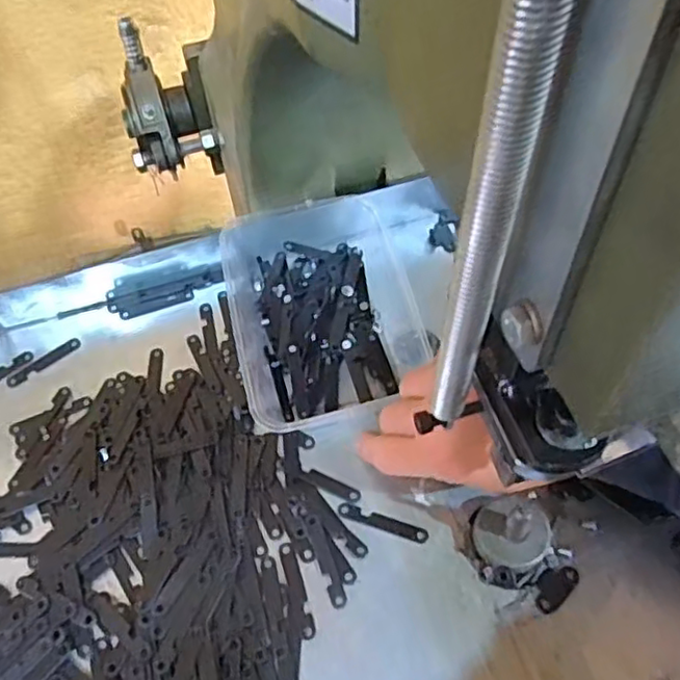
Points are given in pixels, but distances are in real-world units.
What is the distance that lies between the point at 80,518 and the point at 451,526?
0.212 m

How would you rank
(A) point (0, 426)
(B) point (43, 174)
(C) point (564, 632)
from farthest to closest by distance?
(B) point (43, 174), (A) point (0, 426), (C) point (564, 632)

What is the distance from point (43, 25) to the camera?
1.100 meters

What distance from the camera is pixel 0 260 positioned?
1439 millimetres

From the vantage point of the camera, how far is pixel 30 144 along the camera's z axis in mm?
1262

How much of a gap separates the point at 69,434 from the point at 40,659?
128mm

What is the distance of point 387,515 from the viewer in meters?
0.385

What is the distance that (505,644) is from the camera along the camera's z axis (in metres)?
0.345

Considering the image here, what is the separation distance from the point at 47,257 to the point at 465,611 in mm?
1360

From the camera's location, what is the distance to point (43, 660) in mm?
346

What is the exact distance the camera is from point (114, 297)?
0.479 meters

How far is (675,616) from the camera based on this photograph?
1.147 feet

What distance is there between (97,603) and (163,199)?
1.200 m

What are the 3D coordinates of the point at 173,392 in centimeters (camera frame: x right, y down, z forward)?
(-10.6, 3.3, 43.2)

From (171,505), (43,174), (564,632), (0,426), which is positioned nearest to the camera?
(564,632)

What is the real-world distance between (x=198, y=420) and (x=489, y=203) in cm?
30.9

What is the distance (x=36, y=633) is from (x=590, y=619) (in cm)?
28.7

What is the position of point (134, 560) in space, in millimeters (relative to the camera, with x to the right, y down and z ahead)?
(-114, 122, 376)

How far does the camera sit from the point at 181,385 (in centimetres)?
43.5

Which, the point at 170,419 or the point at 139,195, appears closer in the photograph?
the point at 170,419

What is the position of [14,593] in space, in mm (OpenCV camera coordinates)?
(-177, 137, 368)

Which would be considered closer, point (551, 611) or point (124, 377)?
point (551, 611)

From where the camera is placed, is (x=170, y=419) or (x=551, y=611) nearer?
(x=551, y=611)
